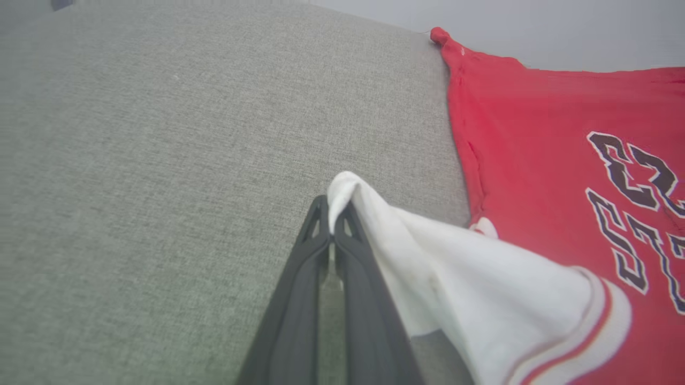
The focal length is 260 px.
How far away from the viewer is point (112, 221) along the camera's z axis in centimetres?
12.0

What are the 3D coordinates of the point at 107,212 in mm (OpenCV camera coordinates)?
(-112, 13, 122)

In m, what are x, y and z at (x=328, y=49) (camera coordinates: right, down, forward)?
(-0.011, -0.127, 0.244)

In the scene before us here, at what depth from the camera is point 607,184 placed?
195mm

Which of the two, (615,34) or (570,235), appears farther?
(615,34)

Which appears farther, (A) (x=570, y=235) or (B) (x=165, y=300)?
(A) (x=570, y=235)

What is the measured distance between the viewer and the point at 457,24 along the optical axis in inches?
19.49

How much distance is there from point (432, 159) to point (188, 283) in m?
0.15

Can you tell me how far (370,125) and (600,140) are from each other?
0.22 m

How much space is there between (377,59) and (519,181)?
16.4cm

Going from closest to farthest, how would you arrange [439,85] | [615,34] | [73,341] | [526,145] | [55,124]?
[73,341] < [55,124] < [526,145] < [439,85] < [615,34]

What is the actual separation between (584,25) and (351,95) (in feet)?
1.89

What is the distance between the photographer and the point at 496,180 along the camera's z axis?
171mm

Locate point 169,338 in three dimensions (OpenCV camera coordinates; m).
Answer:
(-0.067, 0.061, 0.101)

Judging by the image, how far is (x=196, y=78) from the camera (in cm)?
18.5

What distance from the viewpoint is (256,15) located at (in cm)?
26.9

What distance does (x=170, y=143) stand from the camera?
149mm

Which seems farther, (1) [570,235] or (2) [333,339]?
(1) [570,235]

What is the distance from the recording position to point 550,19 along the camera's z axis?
468 millimetres

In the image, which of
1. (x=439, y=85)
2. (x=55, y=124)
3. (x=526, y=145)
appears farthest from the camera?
(x=439, y=85)

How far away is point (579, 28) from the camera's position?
46.8cm

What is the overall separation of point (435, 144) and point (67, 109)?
0.780 ft

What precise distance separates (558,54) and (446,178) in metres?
0.57
